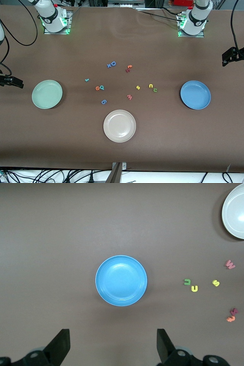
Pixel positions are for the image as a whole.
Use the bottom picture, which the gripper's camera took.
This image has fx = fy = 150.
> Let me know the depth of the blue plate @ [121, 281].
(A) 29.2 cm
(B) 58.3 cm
(B) 58.3 cm
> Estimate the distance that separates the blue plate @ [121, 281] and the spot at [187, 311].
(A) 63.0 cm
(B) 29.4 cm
(B) 29.4 cm
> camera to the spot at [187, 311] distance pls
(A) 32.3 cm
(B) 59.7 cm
(B) 59.7 cm
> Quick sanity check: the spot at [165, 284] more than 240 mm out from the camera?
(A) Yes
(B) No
(A) Yes
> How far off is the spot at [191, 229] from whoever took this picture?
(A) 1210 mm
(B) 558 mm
(B) 558 mm
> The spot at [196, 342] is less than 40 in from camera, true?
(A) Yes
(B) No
(A) Yes
